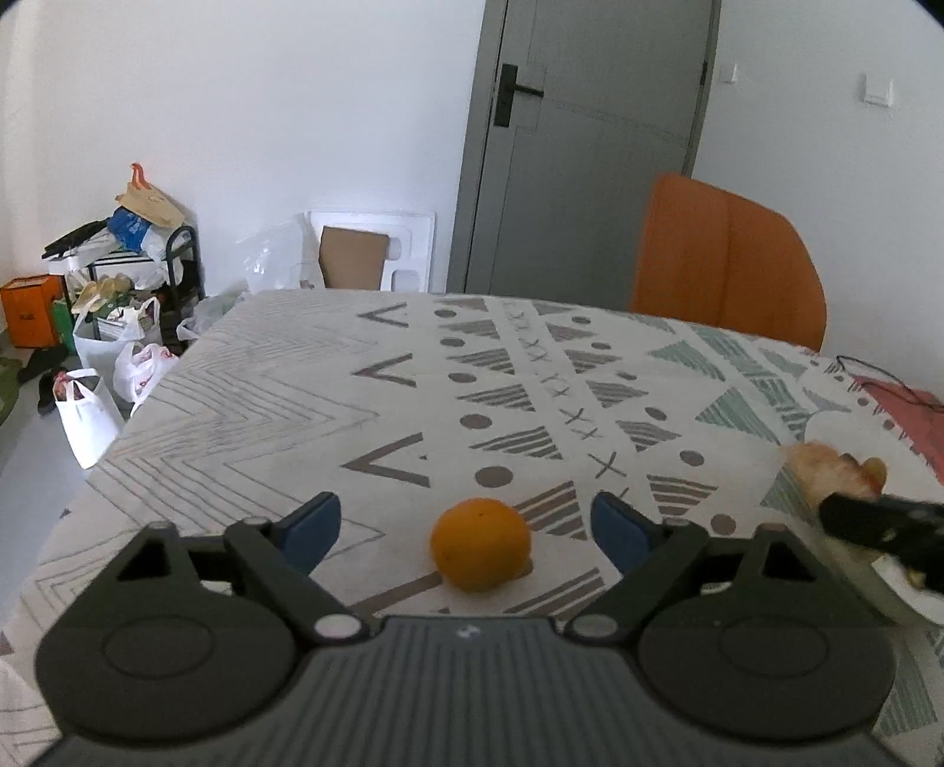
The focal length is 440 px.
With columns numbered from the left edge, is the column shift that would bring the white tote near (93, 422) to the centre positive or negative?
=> positive
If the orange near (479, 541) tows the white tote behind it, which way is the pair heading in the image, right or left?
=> right
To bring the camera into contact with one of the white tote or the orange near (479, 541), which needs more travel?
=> the white tote
